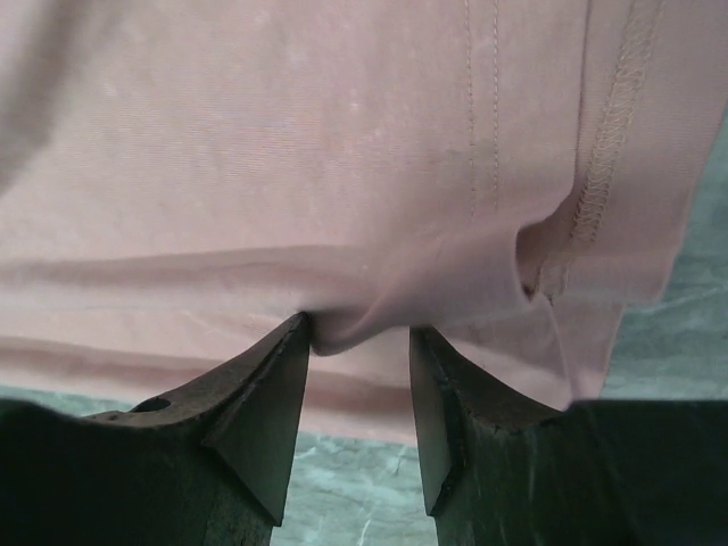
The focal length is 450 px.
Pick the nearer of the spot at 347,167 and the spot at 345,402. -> the spot at 347,167
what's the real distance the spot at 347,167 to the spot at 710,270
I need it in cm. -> 10.5 cm
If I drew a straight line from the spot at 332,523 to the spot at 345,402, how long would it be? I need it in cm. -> 9.3 cm
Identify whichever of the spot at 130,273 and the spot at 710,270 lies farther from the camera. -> the spot at 130,273
